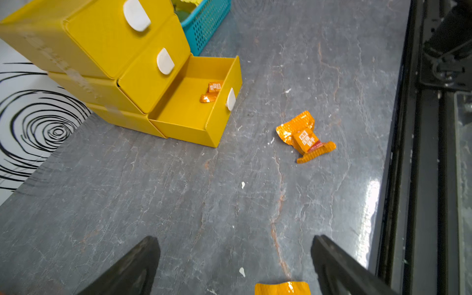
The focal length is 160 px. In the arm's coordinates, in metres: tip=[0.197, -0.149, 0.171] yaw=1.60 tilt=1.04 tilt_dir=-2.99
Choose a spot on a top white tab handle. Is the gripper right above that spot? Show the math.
Top white tab handle: pixel (136, 16)
Going straight down, the gripper lands at: (258, 251)
Error right in the picture ≈ -0.143 m
Error up in the picture ≈ 0.282 m
Picture right, in the arm's axes = (cos(yaw), sin(yaw)) = (cos(1.60), sin(1.60)) = (-0.029, 1.000)
Picture up, in the arm's axes = (-sin(yaw), cos(yaw)) = (-1.000, -0.029)
Move = error right · picture right + error up · picture up = -0.143 · (-0.029, 1.000) + 0.282 · (-1.000, -0.029) = (-0.278, -0.151) m
Target = tip + move = (0.197, -0.149) + (-0.278, -0.151) = (-0.081, -0.300) m
Distance to move = √((-0.278)² + (-0.151)²) = 0.316 m
Lined up (within 0.02 m)? 0.316 ≥ 0.02, so no
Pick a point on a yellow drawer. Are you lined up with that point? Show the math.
Yellow drawer: pixel (79, 35)
Going straight down, the gripper lands at: (258, 251)
Error right in the picture ≈ -0.183 m
Error up in the picture ≈ 0.210 m
Picture right, in the arm's axes = (cos(yaw), sin(yaw)) = (cos(1.60), sin(1.60)) = (-0.029, 1.000)
Picture up, in the arm's axes = (-sin(yaw), cos(yaw)) = (-1.000, -0.029)
Move = error right · picture right + error up · picture up = -0.183 · (-0.029, 1.000) + 0.210 · (-1.000, -0.029) = (-0.205, -0.189) m
Target = tip + move = (0.197, -0.149) + (-0.205, -0.189) = (-0.008, -0.338) m
Distance to move = √((-0.205)² + (-0.189)²) = 0.279 m
Lined up (within 0.02 m)? 0.279 ≥ 0.02, so no
